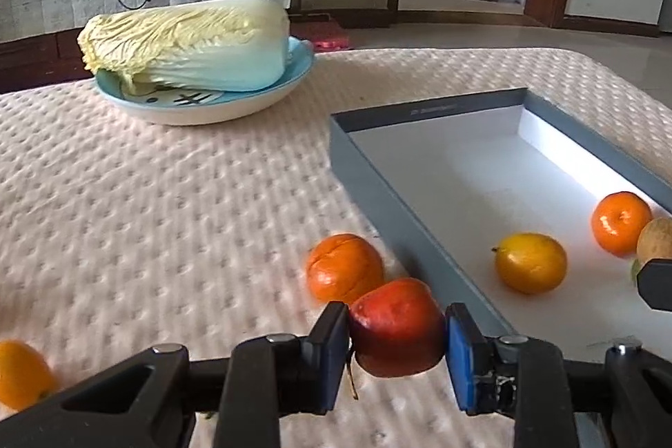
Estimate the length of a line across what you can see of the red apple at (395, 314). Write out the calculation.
Actual size ≈ 2.8 cm
Edges: (392, 280), (402, 376)
Size in the image = √((402 - 392)² + (376 - 280)²) = 97 px
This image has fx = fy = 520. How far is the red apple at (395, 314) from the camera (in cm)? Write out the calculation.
Distance from the camera = focal length × actual size / size in the image = 520 × 2.8 / 97 = 15.0 cm
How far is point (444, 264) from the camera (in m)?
0.24
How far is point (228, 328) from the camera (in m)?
0.24
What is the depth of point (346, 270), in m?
0.24
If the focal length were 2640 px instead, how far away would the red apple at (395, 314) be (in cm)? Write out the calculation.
Distance from the camera = focal length × actual size / size in the image = 2640 × 2.8 / 97 = 76.2 cm
